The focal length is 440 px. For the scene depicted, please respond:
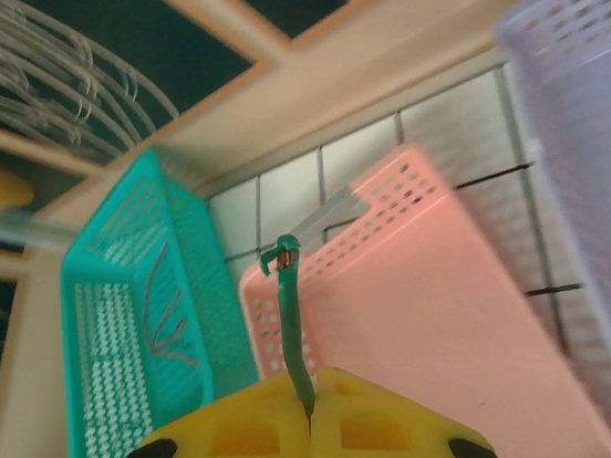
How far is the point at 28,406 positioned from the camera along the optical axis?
708mm

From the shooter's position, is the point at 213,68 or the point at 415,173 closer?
the point at 415,173

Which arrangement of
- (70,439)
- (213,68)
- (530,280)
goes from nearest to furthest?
(530,280), (213,68), (70,439)

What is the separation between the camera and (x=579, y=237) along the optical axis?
25.0cm

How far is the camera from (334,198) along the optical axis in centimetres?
36.1

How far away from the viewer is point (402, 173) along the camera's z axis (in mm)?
343

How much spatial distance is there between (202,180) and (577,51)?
1.563 ft

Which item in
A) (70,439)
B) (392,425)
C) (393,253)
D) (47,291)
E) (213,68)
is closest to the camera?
(392,425)

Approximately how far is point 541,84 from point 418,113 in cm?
11.5

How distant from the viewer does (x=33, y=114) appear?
48.8cm

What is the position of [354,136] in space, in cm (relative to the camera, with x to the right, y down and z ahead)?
(5.3, -9.9, 47.2)

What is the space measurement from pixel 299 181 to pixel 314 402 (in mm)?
444

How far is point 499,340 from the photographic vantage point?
0.33 metres

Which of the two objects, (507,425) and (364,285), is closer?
(507,425)

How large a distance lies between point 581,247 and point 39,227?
824 mm

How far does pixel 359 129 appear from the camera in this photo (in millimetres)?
474

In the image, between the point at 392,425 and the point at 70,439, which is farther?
the point at 70,439

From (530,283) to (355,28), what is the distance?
0.850ft

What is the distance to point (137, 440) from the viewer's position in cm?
53.2

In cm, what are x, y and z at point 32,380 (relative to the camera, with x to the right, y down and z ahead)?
(-46.0, 25.4, 72.3)

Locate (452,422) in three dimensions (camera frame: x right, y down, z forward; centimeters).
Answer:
(2.3, 3.0, 6.8)

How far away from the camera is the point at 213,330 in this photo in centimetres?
43.1
